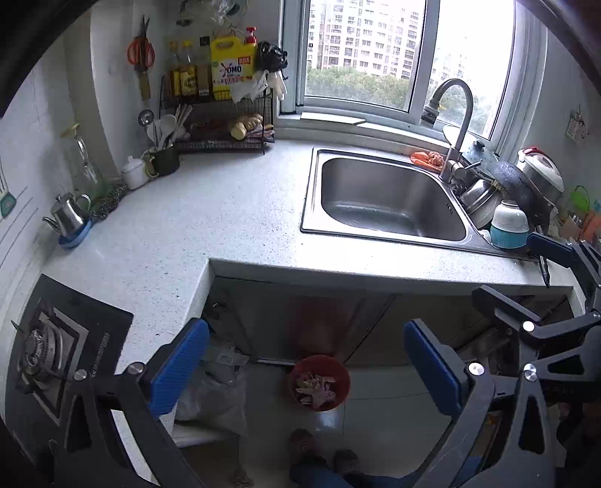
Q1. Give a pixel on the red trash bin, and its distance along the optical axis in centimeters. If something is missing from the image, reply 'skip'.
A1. (319, 382), 76.3 centimetres

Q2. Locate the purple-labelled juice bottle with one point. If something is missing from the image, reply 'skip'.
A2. skip

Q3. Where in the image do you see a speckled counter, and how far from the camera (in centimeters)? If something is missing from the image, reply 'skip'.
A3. (195, 210), 43.7 centimetres

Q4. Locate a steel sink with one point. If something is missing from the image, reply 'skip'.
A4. (391, 199)

